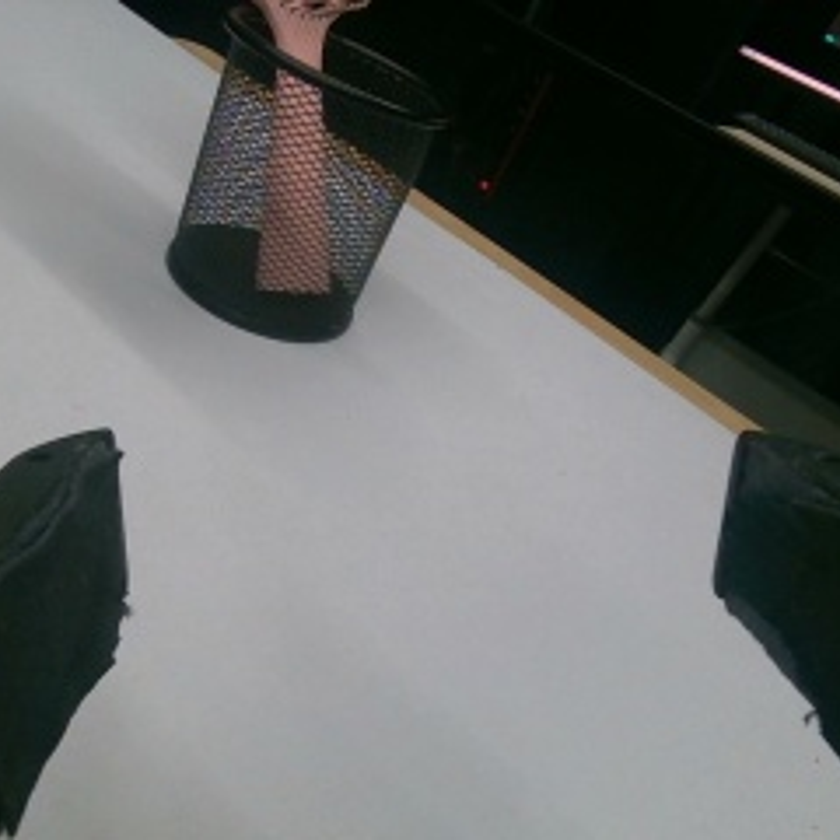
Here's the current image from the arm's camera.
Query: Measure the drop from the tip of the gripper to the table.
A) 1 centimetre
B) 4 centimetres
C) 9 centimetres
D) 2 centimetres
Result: C
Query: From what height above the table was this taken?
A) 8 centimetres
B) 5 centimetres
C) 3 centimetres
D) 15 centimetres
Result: D
